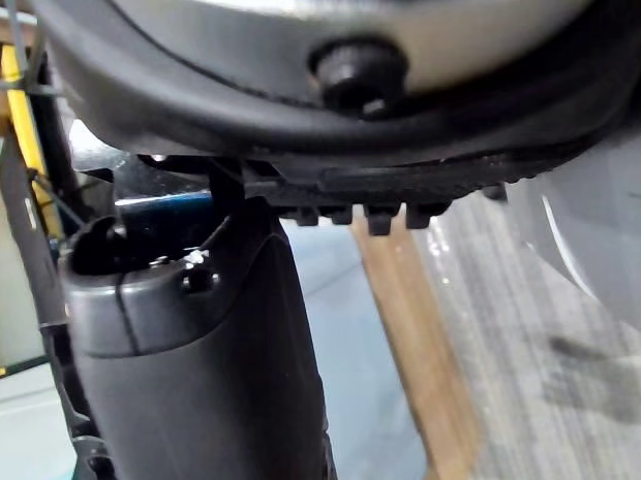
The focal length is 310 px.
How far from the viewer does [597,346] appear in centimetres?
59.6

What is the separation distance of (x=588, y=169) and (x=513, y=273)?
63.7 centimetres

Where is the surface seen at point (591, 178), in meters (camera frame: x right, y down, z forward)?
(0.095, -0.022, 0.108)

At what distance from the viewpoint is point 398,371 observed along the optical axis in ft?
2.218

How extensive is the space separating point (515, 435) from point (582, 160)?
0.916 m

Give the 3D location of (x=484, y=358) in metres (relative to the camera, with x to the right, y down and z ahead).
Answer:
(0.398, 0.289, 0.749)

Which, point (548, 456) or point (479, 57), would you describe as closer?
point (479, 57)

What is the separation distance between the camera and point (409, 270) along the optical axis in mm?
750

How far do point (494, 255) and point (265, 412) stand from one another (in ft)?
2.346

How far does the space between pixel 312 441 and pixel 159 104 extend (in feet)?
0.270

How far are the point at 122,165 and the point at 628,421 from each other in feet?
3.046

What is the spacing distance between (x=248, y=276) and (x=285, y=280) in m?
0.015

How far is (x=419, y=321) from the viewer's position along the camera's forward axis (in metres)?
0.749

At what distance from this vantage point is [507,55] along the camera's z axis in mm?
47

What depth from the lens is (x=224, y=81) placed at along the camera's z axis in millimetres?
50

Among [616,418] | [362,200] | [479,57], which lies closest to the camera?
[479,57]

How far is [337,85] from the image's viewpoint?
0.047m

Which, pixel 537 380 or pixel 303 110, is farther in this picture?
pixel 537 380

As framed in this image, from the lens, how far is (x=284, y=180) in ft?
0.249

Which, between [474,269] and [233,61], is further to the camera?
[474,269]

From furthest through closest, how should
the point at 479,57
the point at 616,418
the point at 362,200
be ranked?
1. the point at 616,418
2. the point at 362,200
3. the point at 479,57

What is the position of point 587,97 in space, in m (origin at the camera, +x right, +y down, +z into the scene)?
(0.045, -0.024, 0.051)

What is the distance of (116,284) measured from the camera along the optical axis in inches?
2.06
